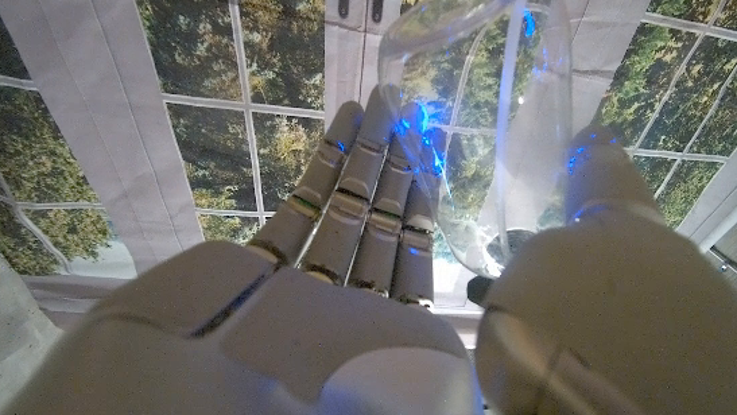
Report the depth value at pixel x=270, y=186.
22.6 inches.
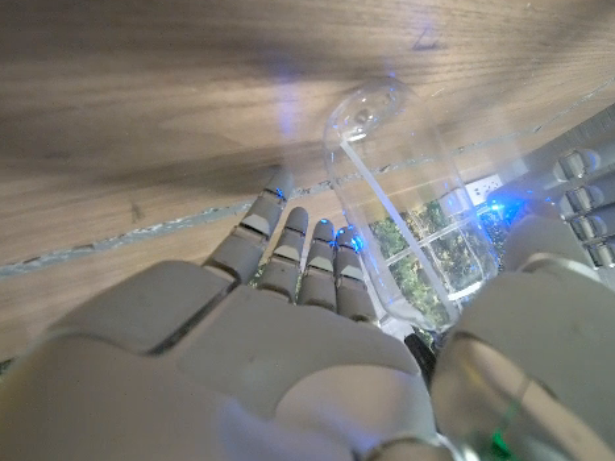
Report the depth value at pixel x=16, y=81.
3.4 inches.
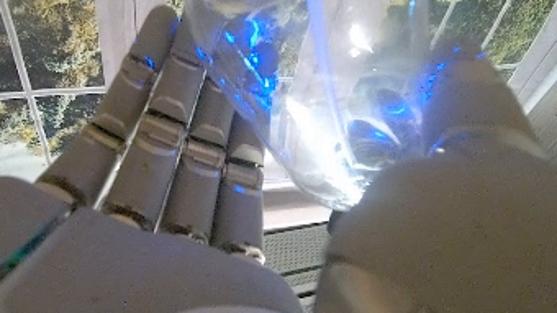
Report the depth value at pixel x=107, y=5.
18.8 inches.
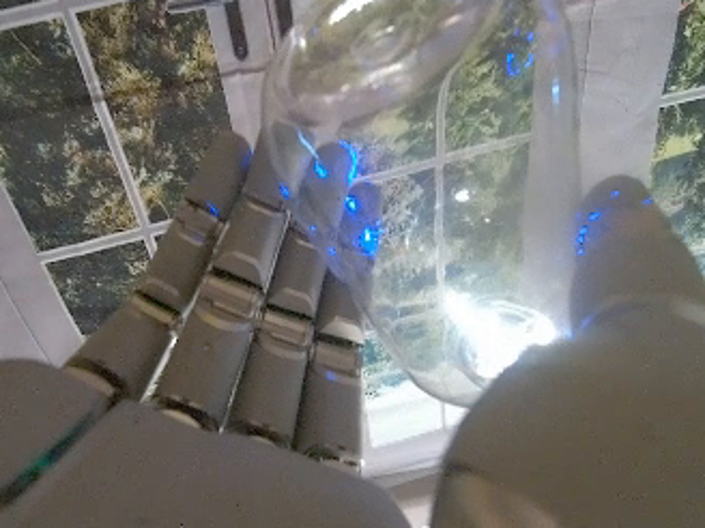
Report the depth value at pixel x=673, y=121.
24.9 inches.
